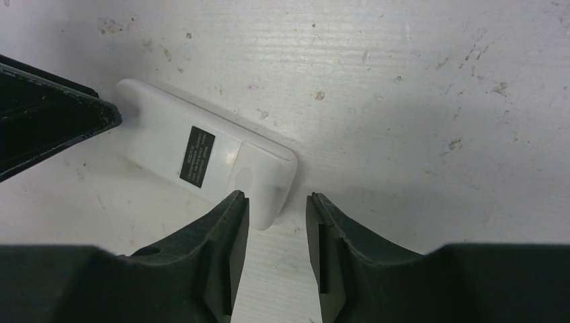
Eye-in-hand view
From one end to the other, the black label is roughly 4 centimeters.
